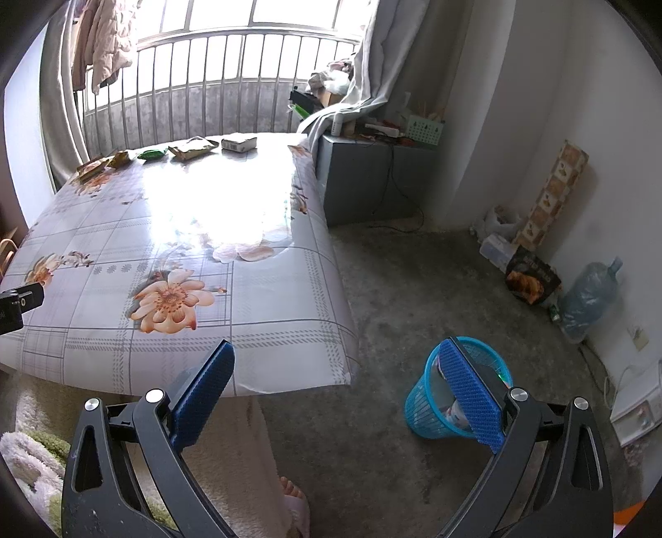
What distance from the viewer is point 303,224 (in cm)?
31.6

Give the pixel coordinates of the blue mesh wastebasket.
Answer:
(423, 408)

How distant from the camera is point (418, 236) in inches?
48.53

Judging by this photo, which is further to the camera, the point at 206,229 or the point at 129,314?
the point at 206,229

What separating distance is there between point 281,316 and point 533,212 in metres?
1.45

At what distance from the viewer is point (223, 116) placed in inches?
68.96

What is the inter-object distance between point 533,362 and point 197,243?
1.18 meters

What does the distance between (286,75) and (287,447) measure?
7.693ft

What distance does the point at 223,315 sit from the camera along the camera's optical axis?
0.695ft

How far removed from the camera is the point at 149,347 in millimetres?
174

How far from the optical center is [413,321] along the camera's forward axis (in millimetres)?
844

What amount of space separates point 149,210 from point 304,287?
0.916 feet

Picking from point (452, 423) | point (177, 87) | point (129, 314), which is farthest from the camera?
point (177, 87)

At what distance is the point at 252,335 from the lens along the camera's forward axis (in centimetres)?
20.4

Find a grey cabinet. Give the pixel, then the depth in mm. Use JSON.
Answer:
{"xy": [356, 178], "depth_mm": 1005}

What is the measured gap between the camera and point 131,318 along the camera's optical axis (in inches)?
7.37

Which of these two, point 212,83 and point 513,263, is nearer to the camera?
point 513,263

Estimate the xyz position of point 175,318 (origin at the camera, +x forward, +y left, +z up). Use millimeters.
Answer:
(201, 143, -44)

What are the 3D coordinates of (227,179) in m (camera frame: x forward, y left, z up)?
(0.386, 0.173, 0.150)
